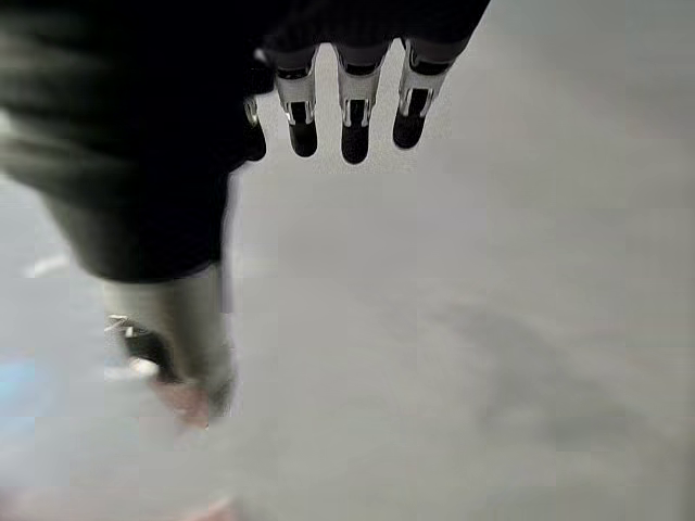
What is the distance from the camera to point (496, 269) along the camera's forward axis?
0.500 m

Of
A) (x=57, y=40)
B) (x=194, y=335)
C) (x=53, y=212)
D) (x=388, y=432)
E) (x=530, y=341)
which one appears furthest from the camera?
(x=530, y=341)

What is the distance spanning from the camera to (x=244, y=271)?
1.334 ft

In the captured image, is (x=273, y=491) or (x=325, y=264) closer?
(x=273, y=491)

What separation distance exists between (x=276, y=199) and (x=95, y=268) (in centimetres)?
35.6

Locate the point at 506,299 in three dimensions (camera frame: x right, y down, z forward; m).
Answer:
(0.252, 0.032, 0.490)

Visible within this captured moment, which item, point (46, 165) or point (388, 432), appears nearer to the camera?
point (46, 165)

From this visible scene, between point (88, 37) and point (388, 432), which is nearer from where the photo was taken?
point (88, 37)

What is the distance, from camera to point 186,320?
123 millimetres

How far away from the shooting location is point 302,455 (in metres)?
0.363

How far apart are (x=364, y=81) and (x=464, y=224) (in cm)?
37.6

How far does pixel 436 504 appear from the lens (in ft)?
1.263

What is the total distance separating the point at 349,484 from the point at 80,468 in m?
0.259

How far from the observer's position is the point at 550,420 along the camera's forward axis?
0.449 m

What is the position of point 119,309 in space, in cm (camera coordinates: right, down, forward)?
(-7.2, 1.1, 11.7)

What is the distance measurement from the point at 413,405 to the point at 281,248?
0.250 m

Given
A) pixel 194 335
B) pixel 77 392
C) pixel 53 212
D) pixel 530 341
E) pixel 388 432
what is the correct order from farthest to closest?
pixel 530 341
pixel 388 432
pixel 77 392
pixel 194 335
pixel 53 212

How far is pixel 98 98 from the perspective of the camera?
0.225ft

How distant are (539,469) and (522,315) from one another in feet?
0.643

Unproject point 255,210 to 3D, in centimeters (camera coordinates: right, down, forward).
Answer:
(-9.5, -8.5, 43.4)

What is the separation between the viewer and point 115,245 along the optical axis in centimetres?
9.6

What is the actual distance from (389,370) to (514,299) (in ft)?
0.731

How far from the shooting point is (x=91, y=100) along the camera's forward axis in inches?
2.72
